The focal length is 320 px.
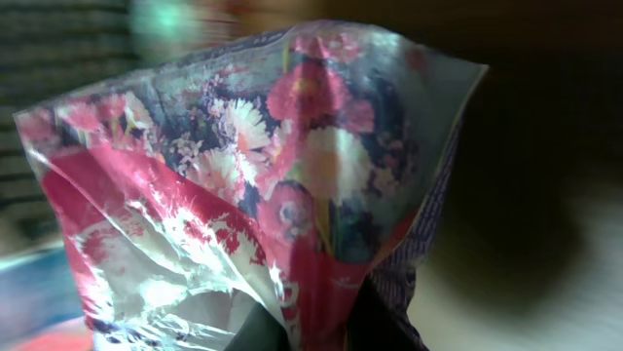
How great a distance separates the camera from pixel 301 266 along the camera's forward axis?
6.0 cm

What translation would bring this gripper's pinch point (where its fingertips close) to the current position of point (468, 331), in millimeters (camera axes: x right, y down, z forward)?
(65, 28, 31)

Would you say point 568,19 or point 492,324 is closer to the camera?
point 568,19

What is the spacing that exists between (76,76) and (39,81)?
4.3 centimetres

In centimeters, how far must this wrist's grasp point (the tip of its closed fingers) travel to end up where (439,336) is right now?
8.5

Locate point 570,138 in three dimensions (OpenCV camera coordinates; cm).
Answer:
(6.5, -0.9, 7.8)

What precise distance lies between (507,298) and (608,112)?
6.6 cm

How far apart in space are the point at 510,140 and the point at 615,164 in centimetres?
2.3

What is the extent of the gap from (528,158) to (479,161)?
0.048 feet

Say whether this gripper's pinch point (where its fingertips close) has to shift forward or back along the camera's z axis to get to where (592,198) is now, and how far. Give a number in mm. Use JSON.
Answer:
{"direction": "back", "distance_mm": 17}

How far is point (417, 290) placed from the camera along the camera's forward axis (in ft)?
0.48

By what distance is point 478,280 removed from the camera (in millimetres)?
114

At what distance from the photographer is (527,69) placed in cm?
8.1

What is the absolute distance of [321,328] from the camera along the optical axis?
60 mm

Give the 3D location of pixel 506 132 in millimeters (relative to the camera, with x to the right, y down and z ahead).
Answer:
(57, -12, 90)

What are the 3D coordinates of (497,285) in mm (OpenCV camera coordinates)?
(65, 38, 107)

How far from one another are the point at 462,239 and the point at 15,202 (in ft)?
1.85

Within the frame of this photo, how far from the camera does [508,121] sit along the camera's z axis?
0.09 meters

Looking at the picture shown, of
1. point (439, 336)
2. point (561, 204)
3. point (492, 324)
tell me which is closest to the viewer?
point (561, 204)

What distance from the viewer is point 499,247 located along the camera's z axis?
0.337ft

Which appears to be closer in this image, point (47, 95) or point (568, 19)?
point (568, 19)

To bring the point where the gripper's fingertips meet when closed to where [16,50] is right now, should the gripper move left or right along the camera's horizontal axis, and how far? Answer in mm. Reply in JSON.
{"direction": "left", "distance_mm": 386}

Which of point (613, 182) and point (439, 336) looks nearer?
point (613, 182)

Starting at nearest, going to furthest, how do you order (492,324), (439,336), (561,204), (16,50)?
(561,204)
(492,324)
(439,336)
(16,50)

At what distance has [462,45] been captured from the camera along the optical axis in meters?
0.09

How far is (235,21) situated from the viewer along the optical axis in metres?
0.23

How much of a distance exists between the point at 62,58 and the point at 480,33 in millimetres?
547
